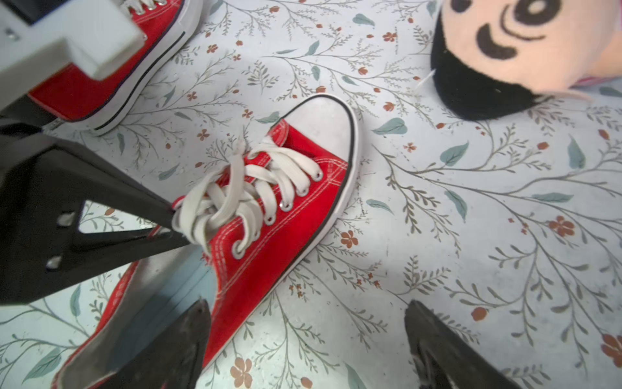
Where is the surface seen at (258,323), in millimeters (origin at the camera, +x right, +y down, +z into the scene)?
(-39, 98, 172)

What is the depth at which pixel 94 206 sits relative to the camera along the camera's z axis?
0.762ft

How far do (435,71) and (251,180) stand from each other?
18.7cm

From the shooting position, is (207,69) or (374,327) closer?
(374,327)

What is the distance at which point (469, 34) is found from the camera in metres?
0.161

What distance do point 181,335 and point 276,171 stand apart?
3.96 inches

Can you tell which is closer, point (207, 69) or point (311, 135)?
point (311, 135)

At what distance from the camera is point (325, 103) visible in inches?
7.74

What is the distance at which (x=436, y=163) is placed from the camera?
201mm

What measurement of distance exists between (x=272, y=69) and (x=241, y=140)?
0.101 meters

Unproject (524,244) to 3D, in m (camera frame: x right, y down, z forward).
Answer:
(0.167, 0.039, 0.168)

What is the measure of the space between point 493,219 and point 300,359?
184 millimetres

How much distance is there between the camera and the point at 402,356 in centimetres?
15.3

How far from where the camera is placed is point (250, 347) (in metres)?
0.166

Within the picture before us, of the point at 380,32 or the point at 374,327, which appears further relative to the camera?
the point at 380,32

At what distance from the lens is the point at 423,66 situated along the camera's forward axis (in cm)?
24.4

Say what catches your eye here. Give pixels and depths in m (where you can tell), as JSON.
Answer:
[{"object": "red sneaker", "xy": [289, 215], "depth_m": 0.150}, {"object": "laces", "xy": [228, 206]}, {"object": "grey-blue insole", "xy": [181, 286], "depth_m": 0.151}]

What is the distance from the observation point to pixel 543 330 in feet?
0.486
